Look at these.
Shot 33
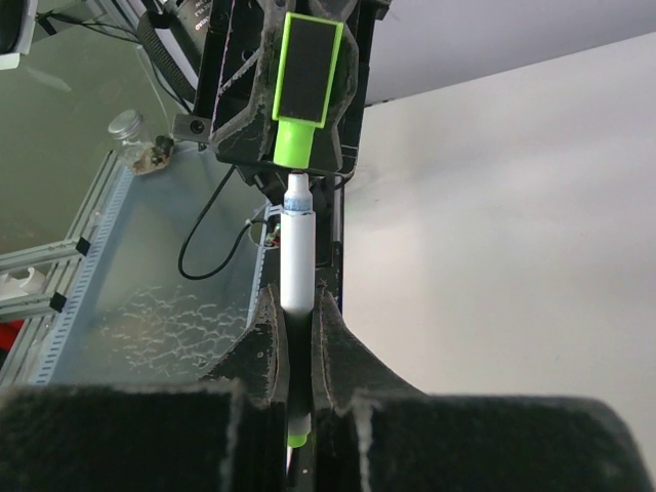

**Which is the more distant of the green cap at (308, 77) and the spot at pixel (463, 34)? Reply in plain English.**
Checking the green cap at (308, 77) against the spot at pixel (463, 34), the farther from the camera turns out to be the spot at pixel (463, 34).

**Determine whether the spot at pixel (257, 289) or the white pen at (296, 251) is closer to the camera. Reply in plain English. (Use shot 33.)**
Of the spot at pixel (257, 289) and the white pen at (296, 251), the lower depth value goes to the white pen at (296, 251).

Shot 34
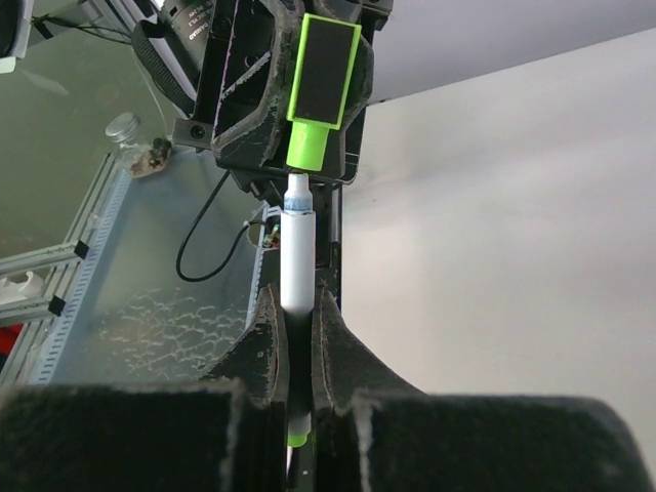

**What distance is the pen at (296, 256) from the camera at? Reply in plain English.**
From where the picture was taken, the pen at (296, 256) is about 11.1cm away.

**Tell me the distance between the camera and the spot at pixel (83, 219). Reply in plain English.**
The distance between the lens and the spot at pixel (83, 219) is 89.3cm.

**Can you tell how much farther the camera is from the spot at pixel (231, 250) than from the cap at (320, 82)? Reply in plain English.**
The additional distance from the camera to the spot at pixel (231, 250), beyond the cap at (320, 82), is 58.8cm.

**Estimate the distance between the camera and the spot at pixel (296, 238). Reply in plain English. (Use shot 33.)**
The camera is separated from the spot at pixel (296, 238) by 11.1cm.

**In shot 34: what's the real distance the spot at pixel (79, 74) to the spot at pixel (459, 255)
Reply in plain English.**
The straight-line distance between the spot at pixel (79, 74) and the spot at pixel (459, 255) is 110.1cm.

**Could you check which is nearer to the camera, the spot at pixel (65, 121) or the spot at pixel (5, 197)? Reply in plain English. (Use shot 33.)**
Looking at the spot at pixel (65, 121) and the spot at pixel (5, 197), what sits nearer the lens is the spot at pixel (65, 121).

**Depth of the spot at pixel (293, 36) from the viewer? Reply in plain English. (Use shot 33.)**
The spot at pixel (293, 36) is at a depth of 9.9cm.

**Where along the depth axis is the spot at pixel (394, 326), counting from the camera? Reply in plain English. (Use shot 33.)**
The spot at pixel (394, 326) sits 53.2cm from the camera.

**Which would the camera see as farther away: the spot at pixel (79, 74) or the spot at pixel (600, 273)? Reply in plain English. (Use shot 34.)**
Of the spot at pixel (79, 74) and the spot at pixel (600, 273), the one with the larger depth is the spot at pixel (79, 74).

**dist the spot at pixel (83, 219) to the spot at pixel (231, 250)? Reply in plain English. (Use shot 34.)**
From the spot at pixel (83, 219) to the spot at pixel (231, 250) it is 41.6cm.

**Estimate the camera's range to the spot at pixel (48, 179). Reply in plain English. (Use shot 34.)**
Measured from the camera, the spot at pixel (48, 179) is 147.5cm away.

